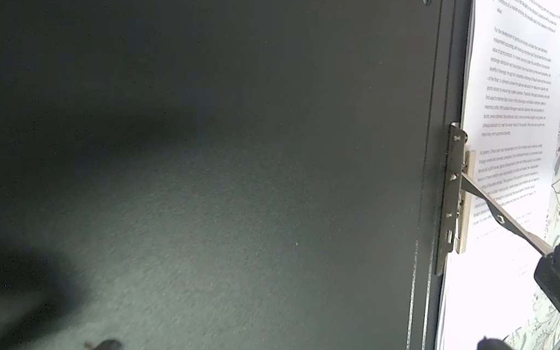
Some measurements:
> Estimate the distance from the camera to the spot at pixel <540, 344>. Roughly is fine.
I'd estimate 48 cm.
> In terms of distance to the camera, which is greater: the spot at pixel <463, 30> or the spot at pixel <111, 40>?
The spot at pixel <463, 30> is the more distant one.
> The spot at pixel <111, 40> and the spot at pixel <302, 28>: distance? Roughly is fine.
I'd say 7 cm.
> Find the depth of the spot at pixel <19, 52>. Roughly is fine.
Around 9 cm.
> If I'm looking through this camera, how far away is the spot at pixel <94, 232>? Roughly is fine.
11 cm.
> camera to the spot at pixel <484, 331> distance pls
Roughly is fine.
32 cm.
